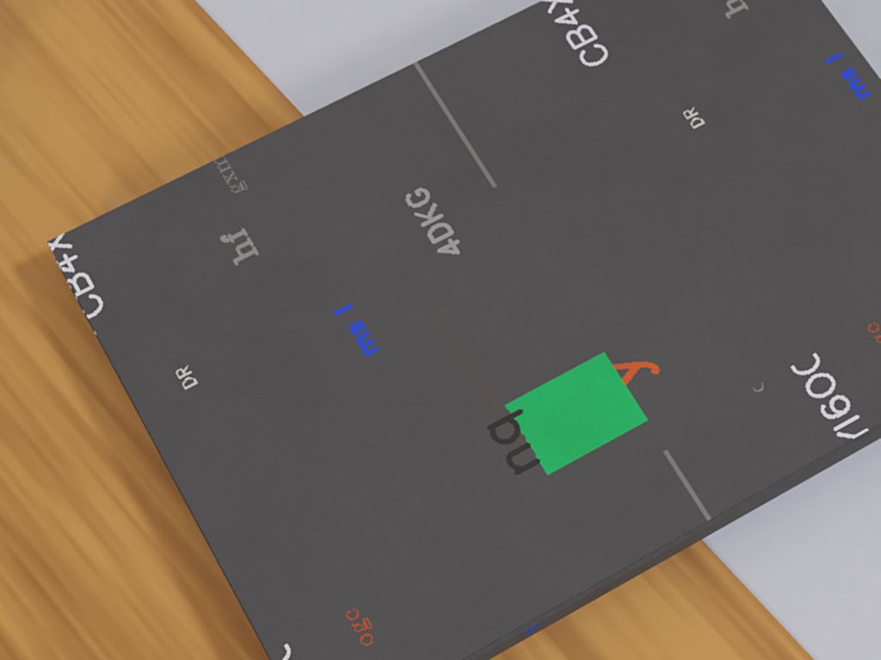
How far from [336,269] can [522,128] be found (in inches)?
2.03

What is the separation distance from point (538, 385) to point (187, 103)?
104 millimetres

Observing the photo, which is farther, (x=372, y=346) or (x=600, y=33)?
(x=600, y=33)

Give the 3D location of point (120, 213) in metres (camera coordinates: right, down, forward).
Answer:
(-0.067, -0.024, 0.382)

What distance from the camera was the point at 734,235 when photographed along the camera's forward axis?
1.254 feet

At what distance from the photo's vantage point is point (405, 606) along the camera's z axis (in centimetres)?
35.2

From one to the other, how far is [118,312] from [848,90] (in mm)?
164

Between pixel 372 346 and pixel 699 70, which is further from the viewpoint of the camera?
pixel 699 70

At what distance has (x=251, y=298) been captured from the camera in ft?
1.232

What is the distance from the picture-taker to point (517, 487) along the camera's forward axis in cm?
36.1

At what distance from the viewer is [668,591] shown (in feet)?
1.193

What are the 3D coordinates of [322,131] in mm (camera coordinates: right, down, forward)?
(-25, -43, 390)

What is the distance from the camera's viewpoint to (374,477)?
0.361 meters

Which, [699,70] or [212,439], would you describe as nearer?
[212,439]

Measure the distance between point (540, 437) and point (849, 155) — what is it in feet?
0.305

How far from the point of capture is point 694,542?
1.202 feet

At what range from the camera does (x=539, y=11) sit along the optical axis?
1.319ft

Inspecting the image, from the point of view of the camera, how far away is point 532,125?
1.284 ft

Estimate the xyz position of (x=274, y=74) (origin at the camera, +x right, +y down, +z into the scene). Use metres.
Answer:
(-0.037, -0.057, 0.407)

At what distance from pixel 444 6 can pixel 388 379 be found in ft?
0.315
